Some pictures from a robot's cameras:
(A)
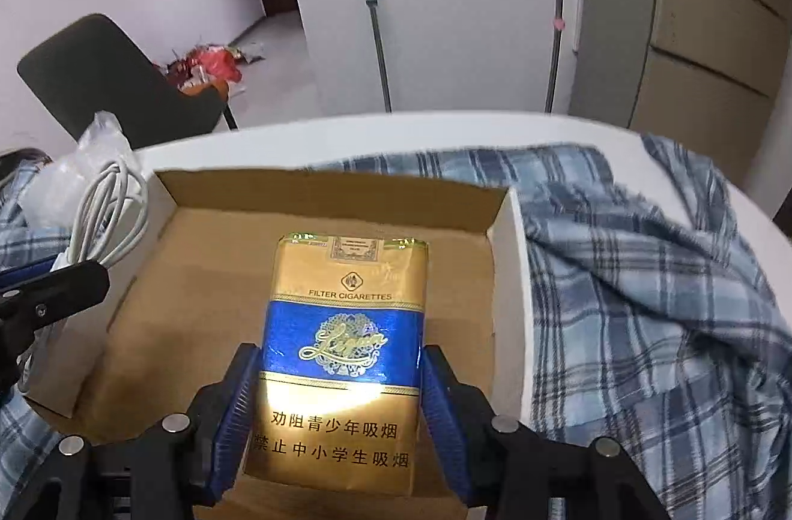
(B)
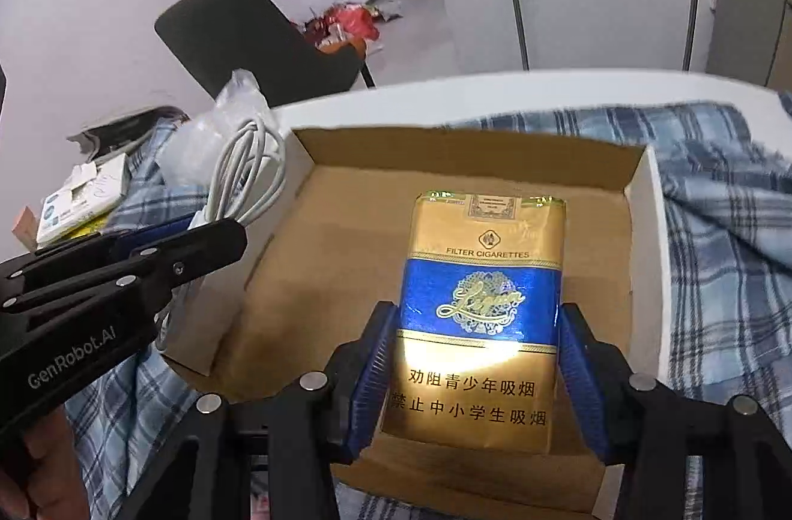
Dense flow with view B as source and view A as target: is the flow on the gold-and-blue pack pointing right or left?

Left

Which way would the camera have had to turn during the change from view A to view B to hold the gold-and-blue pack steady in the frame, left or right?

Right

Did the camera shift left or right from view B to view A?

Right

